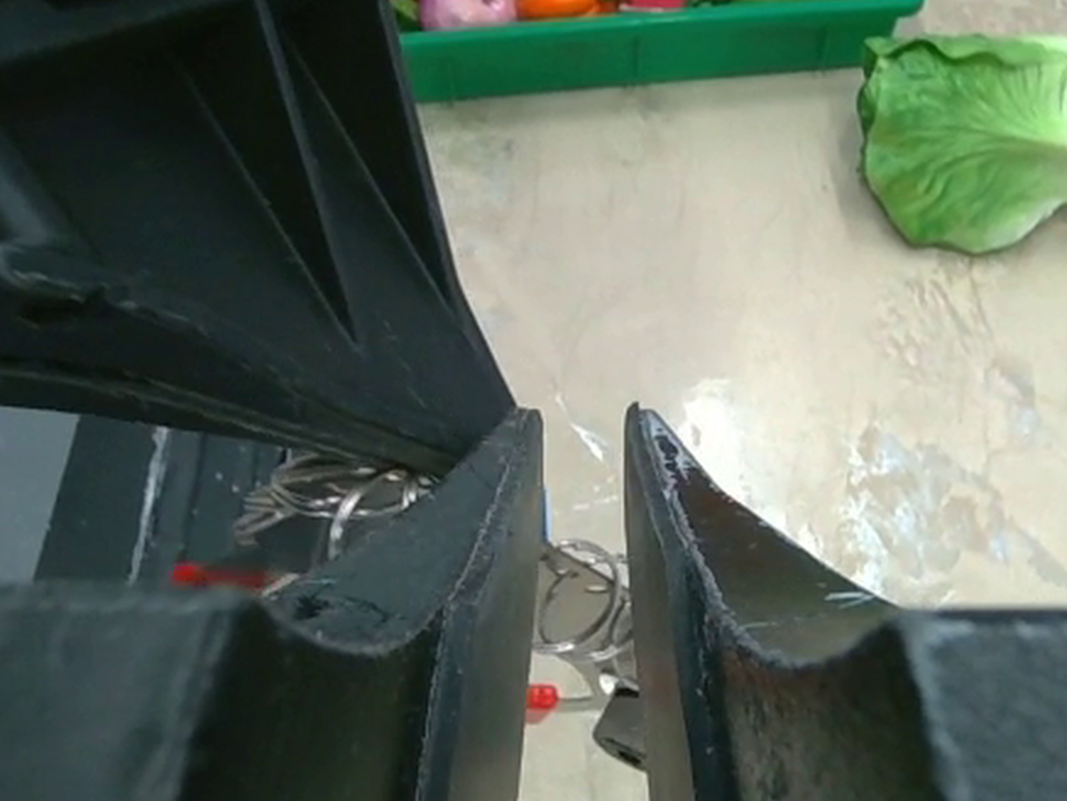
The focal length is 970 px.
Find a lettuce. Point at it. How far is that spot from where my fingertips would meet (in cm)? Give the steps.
Where the fingertips would meet: at (575, 427), depth ≈ 14.9 cm
Lettuce: at (992, 131), depth ≈ 52.1 cm
Ahead = object depth − fingertip depth = 52.1 − 14.9 = 37.2 cm
Right of the fingertips ≈ 22.3 cm
Down from the fingertips ≈ -11.6 cm
Straight-line distance = √(ahead² + right² + down²) = √(37.2² + 22.3² + (-11.6)²) = 44.9 cm
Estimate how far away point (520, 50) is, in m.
0.612
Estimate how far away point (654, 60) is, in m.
0.632
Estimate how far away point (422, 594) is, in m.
0.078
